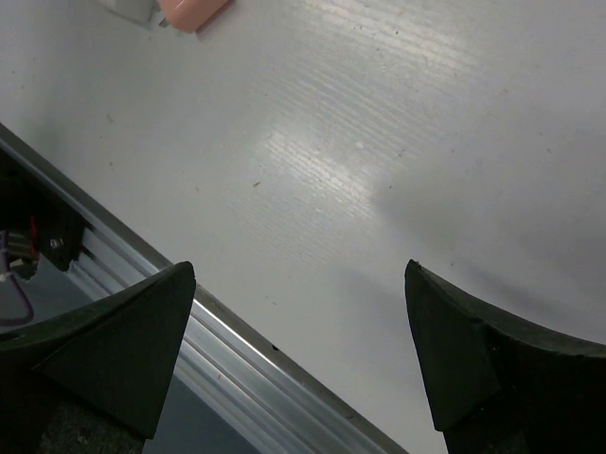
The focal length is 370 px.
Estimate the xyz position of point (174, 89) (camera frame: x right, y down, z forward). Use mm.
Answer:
(-107, -107, 293)

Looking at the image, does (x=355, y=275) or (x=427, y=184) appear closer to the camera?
(x=427, y=184)

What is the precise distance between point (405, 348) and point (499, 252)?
0.089 meters

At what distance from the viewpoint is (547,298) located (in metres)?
0.205

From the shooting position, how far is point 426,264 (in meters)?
0.232

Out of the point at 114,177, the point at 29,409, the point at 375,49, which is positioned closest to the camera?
the point at 29,409

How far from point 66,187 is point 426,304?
15.38 inches

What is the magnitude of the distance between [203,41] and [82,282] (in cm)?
28.6

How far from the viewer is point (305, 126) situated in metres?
0.249

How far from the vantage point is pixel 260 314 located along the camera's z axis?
299 millimetres

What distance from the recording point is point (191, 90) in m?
0.286

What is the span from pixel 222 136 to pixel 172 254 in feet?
0.391

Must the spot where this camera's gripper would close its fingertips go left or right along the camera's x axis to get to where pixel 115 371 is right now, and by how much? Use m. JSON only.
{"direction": "left", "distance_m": 0.043}

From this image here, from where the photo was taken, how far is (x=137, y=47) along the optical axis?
301 mm

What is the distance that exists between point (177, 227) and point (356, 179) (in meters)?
0.168

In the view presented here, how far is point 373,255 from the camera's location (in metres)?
0.246

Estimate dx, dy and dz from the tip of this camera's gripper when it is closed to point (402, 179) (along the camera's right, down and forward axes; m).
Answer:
(0.062, -0.046, 0.079)

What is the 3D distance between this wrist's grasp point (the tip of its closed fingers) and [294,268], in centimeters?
12.7

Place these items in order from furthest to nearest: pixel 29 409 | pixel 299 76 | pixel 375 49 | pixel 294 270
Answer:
pixel 294 270 → pixel 299 76 → pixel 375 49 → pixel 29 409

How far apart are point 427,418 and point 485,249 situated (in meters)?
0.126

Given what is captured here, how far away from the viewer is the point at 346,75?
23.1cm

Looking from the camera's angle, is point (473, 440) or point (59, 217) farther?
point (59, 217)

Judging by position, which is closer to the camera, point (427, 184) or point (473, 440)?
point (473, 440)

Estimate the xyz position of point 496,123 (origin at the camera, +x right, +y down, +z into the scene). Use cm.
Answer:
(10.1, -5.5, 20.0)

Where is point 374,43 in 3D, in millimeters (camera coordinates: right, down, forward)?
(38, -108, 219)

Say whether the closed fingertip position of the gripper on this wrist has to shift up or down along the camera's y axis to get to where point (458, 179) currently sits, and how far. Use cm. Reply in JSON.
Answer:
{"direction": "up", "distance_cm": 4.5}

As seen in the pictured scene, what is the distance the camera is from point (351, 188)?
244mm
